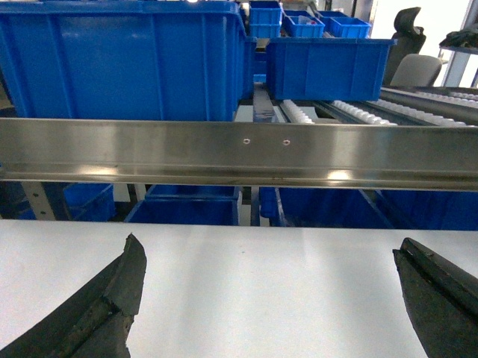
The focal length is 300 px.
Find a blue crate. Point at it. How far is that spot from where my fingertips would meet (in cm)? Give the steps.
Where the fingertips would meet: at (271, 251), depth ≈ 10.0 cm
Blue crate: at (308, 68), depth ≈ 85.6 cm
Forward = object depth − fingertip depth = 85.6 − 10.0 = 75.6 cm
Right of the fingertips ≈ 16.9 cm
Down from the fingertips ≈ -35.1 cm
Distance = √(forward² + right² + down²) = √(75.6² + 16.9² + (-35.1)²) = 85.0 cm
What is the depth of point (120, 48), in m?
0.392
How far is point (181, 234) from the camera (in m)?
0.496
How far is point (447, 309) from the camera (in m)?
0.078
